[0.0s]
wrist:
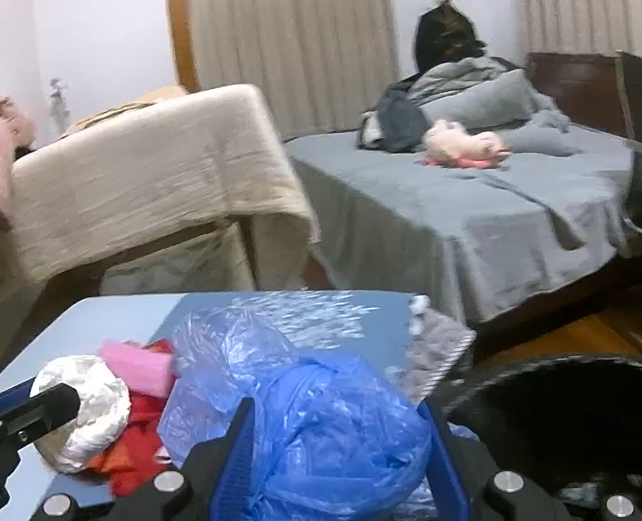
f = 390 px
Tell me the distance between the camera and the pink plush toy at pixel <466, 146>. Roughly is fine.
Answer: 116 cm
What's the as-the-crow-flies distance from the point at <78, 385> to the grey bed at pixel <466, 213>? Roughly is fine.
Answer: 86 cm
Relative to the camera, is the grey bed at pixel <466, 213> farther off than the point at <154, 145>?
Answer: yes
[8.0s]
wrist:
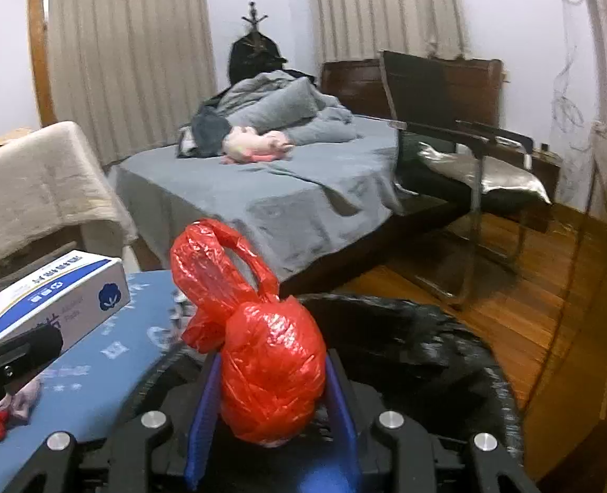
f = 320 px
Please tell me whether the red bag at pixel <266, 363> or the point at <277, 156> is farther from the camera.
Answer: the point at <277, 156>
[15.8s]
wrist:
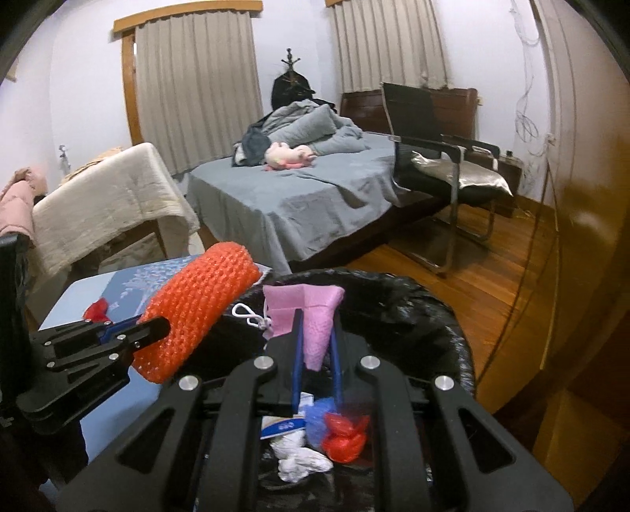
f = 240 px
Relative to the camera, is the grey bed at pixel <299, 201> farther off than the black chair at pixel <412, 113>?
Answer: no
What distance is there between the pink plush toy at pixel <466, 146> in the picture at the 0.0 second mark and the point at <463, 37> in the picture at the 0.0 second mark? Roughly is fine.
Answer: 203 cm
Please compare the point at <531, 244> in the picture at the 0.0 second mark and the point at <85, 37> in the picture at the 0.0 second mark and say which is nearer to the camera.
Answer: the point at <531, 244> in the picture at the 0.0 second mark
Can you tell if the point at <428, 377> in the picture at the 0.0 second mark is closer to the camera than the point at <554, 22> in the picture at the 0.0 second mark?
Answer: yes
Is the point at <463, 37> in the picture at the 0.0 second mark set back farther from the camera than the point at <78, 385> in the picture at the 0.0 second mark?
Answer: yes
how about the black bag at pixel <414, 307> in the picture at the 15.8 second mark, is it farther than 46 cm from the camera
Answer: no
